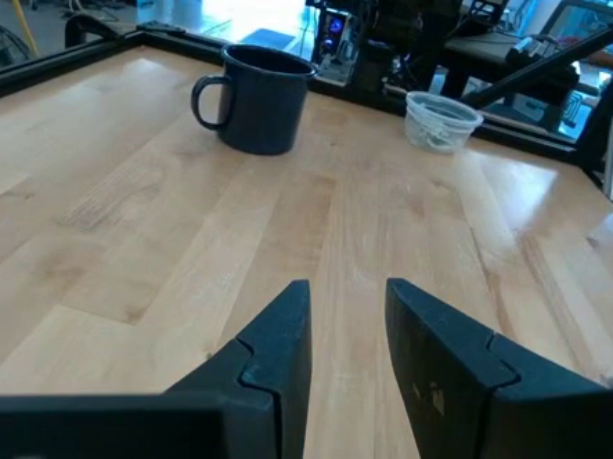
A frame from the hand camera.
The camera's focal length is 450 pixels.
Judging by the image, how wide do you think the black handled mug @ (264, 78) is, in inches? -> 4.3 inches
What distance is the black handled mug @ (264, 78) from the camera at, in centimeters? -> 43.1 centimeters
